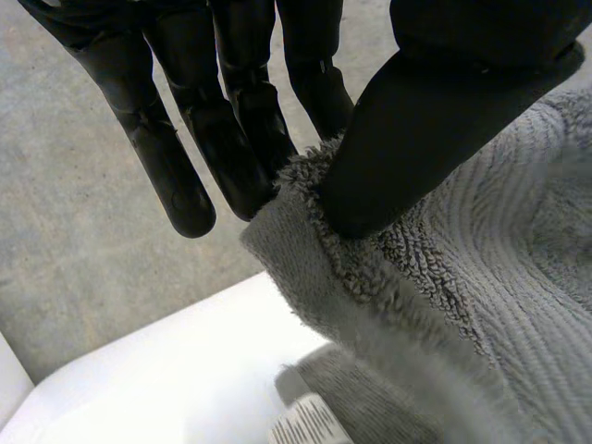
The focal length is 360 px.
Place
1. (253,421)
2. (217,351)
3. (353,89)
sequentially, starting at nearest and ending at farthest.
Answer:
(253,421) < (217,351) < (353,89)

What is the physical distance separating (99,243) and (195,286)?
0.481 ft

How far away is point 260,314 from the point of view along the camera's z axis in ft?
1.337

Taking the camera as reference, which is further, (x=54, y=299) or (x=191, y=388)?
(x=54, y=299)

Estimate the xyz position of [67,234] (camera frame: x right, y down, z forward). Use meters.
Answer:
(-0.313, 0.013, 0.491)

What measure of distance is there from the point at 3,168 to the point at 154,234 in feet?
0.656

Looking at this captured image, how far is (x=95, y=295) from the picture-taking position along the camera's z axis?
0.510m

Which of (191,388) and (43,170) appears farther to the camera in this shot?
(43,170)

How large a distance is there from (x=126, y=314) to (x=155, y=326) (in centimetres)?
4.9

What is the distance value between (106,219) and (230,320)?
0.236 meters

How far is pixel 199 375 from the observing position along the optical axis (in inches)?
12.79

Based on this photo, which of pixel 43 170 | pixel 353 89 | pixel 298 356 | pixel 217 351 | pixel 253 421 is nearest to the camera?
pixel 253 421

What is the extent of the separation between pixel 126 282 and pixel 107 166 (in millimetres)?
166

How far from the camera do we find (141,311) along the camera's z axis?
0.531 metres

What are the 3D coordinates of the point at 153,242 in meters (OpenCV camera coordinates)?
(-0.208, 0.026, 0.524)

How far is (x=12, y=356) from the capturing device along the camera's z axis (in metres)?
0.470

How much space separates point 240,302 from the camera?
473 mm

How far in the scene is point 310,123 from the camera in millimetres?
571

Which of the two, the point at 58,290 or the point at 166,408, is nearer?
the point at 166,408

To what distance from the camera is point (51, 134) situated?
471 millimetres

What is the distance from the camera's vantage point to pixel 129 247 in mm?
516

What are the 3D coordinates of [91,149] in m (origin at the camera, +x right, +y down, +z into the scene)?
(-0.278, -0.102, 0.487)

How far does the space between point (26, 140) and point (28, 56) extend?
103 mm
